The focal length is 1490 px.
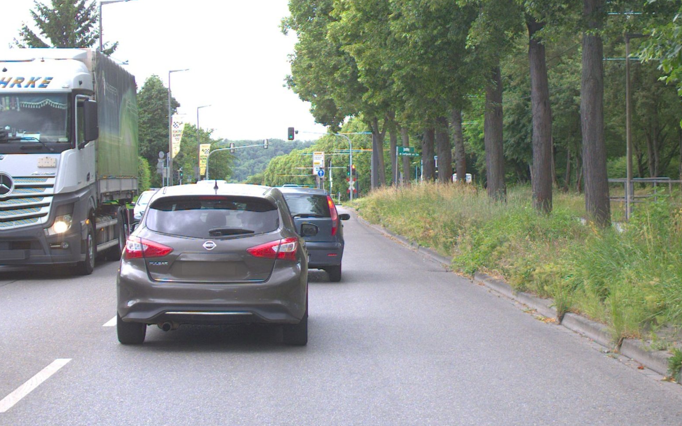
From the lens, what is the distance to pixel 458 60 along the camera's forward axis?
136 feet

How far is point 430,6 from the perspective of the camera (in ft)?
116

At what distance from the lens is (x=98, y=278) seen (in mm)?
24120

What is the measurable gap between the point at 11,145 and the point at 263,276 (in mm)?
12708

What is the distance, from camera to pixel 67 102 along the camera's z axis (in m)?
25.0

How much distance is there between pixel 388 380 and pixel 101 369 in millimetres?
2344

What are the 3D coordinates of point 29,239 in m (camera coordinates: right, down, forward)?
(-5.19, 0.43, 24.82)

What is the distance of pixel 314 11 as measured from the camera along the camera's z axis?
6084cm

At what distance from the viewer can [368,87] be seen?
59061mm

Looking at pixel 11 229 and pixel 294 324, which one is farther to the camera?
pixel 11 229

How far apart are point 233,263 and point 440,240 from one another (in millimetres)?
22543

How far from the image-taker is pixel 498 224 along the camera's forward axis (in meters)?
28.9

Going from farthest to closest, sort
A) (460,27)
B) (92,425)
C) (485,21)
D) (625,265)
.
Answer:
1. (460,27)
2. (485,21)
3. (625,265)
4. (92,425)

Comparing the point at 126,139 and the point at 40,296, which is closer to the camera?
the point at 40,296

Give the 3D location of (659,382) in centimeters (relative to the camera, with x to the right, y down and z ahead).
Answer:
(253, 134, 1189)

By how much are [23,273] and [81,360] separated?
1379 cm

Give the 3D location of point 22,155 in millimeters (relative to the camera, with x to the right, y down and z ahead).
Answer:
(-5294, -940, 24750)

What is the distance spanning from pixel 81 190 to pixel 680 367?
14.9 m

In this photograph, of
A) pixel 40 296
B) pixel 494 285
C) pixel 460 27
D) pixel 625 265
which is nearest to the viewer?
pixel 625 265

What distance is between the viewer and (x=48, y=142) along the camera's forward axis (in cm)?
2490

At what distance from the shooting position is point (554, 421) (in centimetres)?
974

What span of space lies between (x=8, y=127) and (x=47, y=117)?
70cm
